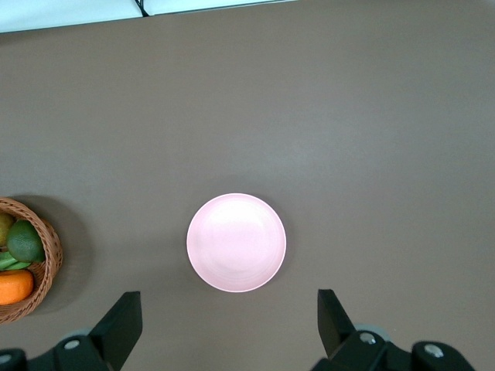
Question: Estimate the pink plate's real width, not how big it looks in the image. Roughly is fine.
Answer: 0.20 metres

